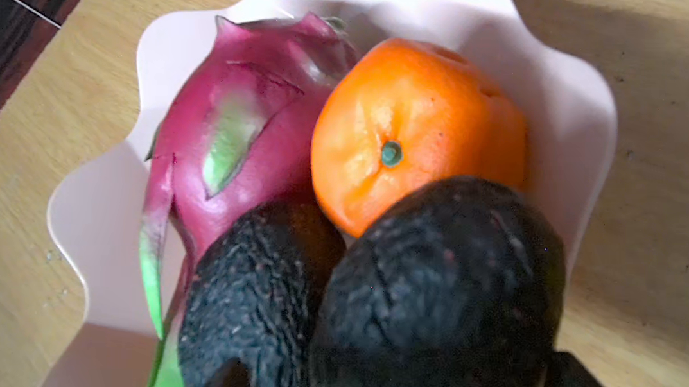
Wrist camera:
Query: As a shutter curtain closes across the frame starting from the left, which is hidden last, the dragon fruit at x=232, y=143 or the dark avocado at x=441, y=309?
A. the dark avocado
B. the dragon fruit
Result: A. the dark avocado
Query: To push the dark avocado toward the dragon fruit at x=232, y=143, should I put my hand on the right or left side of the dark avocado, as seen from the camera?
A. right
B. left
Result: A. right
